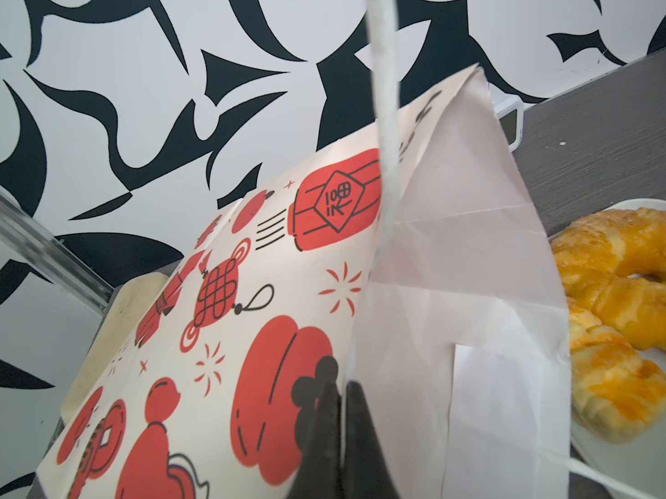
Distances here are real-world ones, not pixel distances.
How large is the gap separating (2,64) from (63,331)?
1.135ft

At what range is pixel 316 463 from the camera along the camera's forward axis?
6.7 centimetres

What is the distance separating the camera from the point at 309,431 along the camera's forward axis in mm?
78

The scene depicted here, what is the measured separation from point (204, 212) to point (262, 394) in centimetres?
45.1

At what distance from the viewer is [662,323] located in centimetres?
21.0

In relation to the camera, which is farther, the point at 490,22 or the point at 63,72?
the point at 490,22

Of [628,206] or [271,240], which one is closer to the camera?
[271,240]

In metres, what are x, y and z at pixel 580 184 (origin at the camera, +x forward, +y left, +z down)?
(0.353, -0.296, -0.074)

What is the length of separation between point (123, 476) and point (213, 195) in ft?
1.327

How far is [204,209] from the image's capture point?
1.676 ft

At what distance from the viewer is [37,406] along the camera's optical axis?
1.391 feet

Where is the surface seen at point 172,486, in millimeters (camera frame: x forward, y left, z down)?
(127, 63, 87)

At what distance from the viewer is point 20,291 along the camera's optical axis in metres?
0.445

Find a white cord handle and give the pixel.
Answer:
[382,87]

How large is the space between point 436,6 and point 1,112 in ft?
1.896

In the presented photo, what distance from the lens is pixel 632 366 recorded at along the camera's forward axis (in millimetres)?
193

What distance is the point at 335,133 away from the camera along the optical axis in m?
0.479

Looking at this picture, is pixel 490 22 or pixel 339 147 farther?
pixel 490 22
